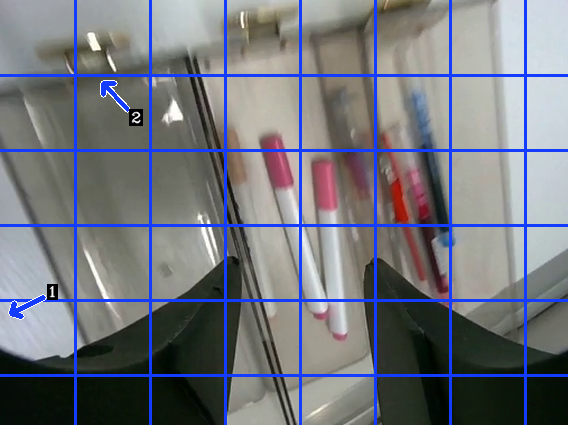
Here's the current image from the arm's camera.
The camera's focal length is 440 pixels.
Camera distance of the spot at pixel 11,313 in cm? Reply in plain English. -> Approximately 24.4 cm.
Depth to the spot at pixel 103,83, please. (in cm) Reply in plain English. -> Looks like 23.1 cm.
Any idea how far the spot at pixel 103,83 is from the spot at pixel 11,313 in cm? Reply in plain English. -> About 13.3 cm apart.
